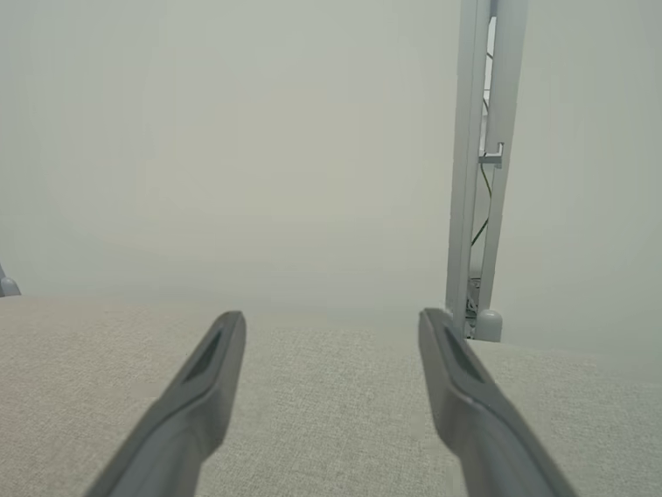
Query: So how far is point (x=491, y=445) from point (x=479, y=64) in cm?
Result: 59.9 cm
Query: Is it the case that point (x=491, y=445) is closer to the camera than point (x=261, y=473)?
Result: Yep
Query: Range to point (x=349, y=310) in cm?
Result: 75.6 cm
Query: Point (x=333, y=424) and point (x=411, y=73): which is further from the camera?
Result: Point (x=411, y=73)
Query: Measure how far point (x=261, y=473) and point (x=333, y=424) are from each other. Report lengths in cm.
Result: 6.3 cm
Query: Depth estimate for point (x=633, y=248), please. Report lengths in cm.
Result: 59.7 cm
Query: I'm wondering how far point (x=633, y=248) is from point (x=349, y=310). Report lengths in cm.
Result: 43.3 cm
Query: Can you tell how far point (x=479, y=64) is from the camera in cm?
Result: 57.8 cm
